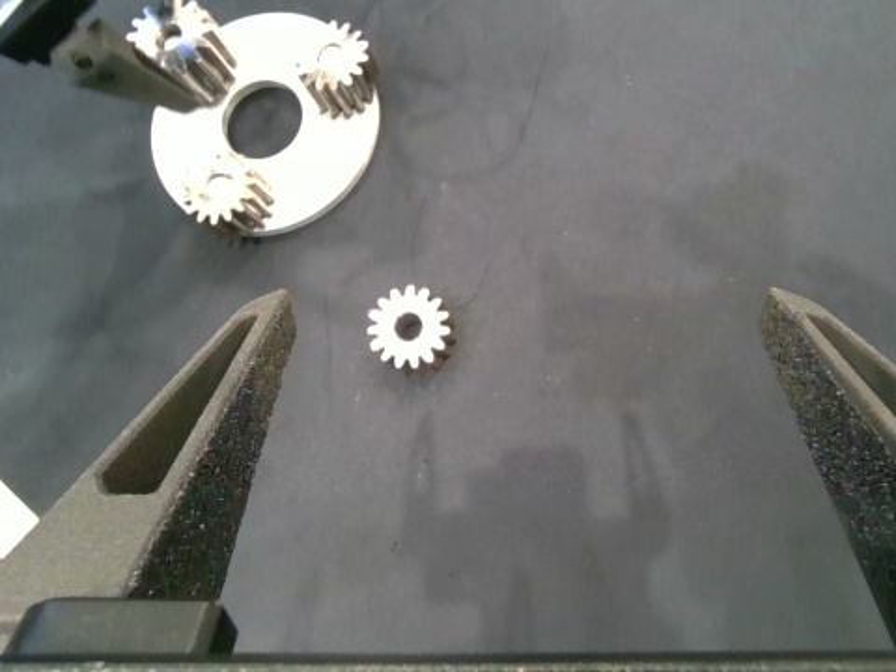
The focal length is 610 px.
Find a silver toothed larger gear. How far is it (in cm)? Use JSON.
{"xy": [411, 329], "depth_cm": 31.3}
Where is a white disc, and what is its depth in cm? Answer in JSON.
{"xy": [310, 174], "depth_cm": 34.4}
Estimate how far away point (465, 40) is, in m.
0.35
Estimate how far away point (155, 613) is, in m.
0.06
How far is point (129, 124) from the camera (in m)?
0.37
